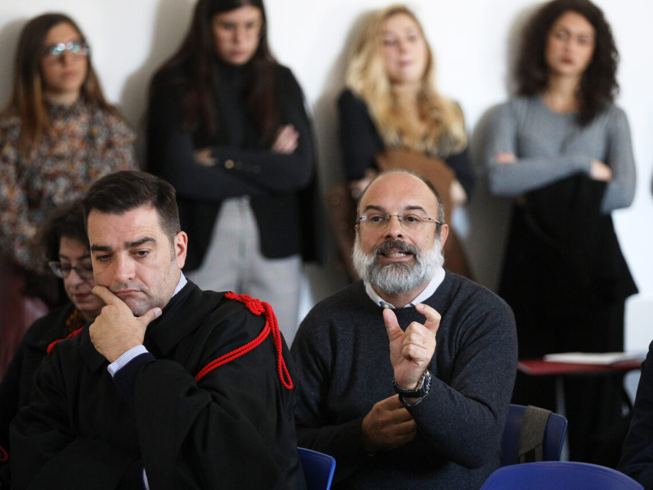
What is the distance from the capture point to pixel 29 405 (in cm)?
453

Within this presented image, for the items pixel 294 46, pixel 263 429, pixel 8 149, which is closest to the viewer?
pixel 263 429

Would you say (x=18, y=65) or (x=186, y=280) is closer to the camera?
(x=186, y=280)

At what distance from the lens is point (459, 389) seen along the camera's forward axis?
479 cm

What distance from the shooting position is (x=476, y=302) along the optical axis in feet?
17.1

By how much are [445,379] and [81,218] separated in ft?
4.43

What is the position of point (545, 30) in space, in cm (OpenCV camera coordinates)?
(131, -128, 1027)

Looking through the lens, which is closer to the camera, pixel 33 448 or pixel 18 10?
pixel 33 448

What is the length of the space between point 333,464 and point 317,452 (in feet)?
0.43

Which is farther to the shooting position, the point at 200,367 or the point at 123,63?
the point at 123,63

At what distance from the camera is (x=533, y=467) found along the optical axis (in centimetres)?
407

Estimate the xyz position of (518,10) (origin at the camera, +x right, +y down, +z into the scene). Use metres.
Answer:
(1.19, -1.46, 10.71)

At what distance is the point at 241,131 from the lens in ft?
29.6

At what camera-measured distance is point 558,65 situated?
33.1 ft

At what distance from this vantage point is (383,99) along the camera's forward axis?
31.7 feet

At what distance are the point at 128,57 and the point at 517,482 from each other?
5.90 m

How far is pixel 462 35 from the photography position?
1061 cm

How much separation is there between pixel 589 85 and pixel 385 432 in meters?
5.76

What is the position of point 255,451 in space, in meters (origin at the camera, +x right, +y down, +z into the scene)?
(-0.16, 0.47, 3.91)

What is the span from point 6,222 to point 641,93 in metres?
4.60

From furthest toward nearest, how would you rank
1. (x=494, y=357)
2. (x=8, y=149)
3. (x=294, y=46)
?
(x=294, y=46)
(x=8, y=149)
(x=494, y=357)

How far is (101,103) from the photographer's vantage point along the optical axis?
8.99 metres

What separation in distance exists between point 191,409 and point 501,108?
6.50 metres
